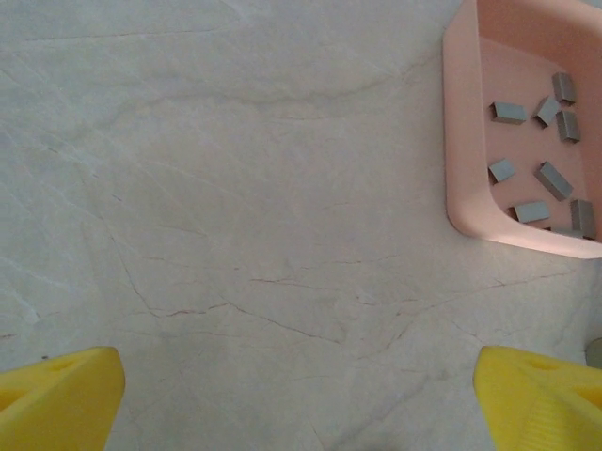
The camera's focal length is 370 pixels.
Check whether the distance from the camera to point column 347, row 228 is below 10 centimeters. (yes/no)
No.

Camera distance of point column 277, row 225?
Approx. 19.9 centimeters.

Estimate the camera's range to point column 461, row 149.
Approx. 21.9 centimeters.

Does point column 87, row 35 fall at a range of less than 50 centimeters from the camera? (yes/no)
Yes.

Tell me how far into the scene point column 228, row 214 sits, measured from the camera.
Approx. 19.4 centimeters.

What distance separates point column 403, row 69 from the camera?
Approx. 25.6 centimeters.

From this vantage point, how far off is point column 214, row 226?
Approx. 19.0 centimeters.

